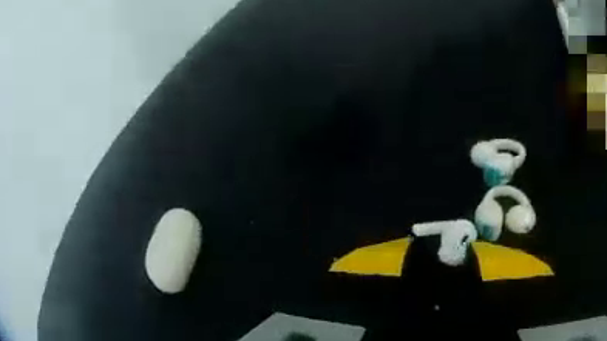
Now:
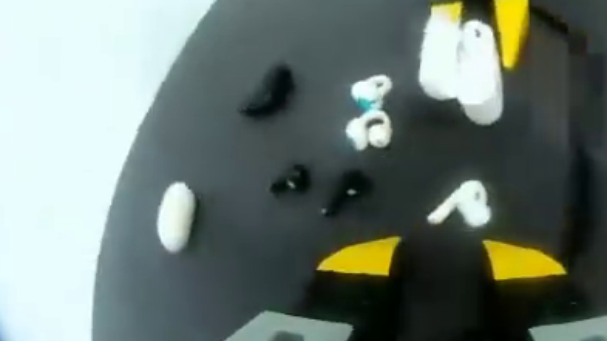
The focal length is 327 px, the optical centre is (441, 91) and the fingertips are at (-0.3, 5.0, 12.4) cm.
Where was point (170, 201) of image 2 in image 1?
[167, 230]
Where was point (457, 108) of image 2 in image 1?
out of view
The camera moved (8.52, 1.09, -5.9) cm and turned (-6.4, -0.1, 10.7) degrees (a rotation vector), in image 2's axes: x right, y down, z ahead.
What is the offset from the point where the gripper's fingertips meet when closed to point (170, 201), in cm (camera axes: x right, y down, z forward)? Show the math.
Same point in image 1: (167, 230)
Lens distortion: too large to triangulate
Estimated depth ≈ 20.4 cm
Right of the camera ≈ -24.2 cm
Down from the camera ≈ 9.8 cm
From the fingertips = (right, down, depth) - fingertips = (-24.2, 9.8, 20.4) - (-0.3, 5.0, 12.4) = (-23.9, 4.8, 8.0) cm
If I closed now, would that point be between the fingertips? no
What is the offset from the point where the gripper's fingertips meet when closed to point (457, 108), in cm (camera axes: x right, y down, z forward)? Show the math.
Same point in image 1: out of view, so can't triangulate
Estimated depth ≈ 19.8 cm
Right of the camera = (x - centre x) × depth / focal length = (457 - 441) × 19.8 / 327 = 1.0 cm
Down from the camera = (y - centre y) × depth / focal length = (108 - 91) × 19.8 / 327 = 1.0 cm
From the fingertips = (right, down, depth) - fingertips = (1.0, 1.0, 19.8) - (-0.3, 5.0, 12.4) = (1.3, -4.0, 7.4) cm
If I closed now, would that point be between the fingertips? no
